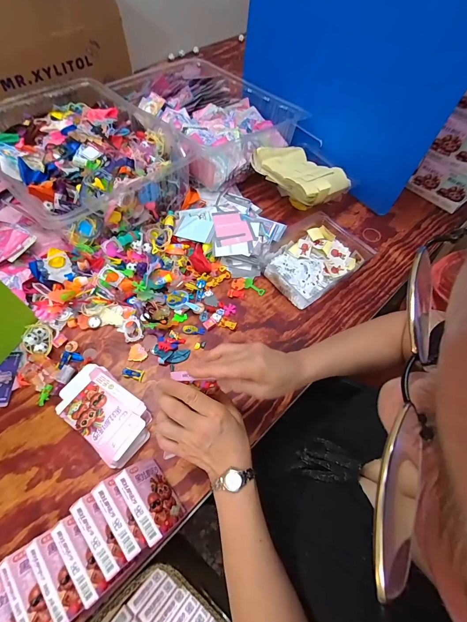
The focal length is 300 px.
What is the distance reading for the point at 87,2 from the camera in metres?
0.737

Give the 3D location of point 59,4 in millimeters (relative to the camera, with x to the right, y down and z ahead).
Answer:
(-419, -738, 712)

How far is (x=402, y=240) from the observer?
0.702 m

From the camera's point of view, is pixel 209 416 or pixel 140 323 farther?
pixel 140 323

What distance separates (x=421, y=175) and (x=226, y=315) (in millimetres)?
634

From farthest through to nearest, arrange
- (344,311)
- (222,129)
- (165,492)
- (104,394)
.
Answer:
(222,129) → (344,311) → (104,394) → (165,492)

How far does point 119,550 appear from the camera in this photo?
0.346 m

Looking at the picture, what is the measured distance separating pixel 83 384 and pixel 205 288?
0.917ft

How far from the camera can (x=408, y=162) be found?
65.4 centimetres

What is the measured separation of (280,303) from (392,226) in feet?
1.227

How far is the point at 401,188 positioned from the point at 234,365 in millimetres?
649

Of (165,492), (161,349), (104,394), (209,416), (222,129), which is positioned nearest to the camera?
(209,416)

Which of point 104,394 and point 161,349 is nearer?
point 104,394

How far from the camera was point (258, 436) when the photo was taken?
475 millimetres

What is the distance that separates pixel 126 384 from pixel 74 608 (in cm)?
27.0

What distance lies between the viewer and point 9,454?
0.442 m

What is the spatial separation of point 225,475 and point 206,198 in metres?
0.620

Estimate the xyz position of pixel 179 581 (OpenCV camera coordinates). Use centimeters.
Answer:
(-6.8, 34.1, 37.2)

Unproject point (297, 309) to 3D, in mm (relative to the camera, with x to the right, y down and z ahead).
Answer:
(128, -4, 591)

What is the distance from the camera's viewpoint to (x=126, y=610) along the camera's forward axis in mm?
441

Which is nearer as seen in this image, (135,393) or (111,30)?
(135,393)

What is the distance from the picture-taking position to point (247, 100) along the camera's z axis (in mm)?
825

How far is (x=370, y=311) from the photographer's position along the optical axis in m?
0.597
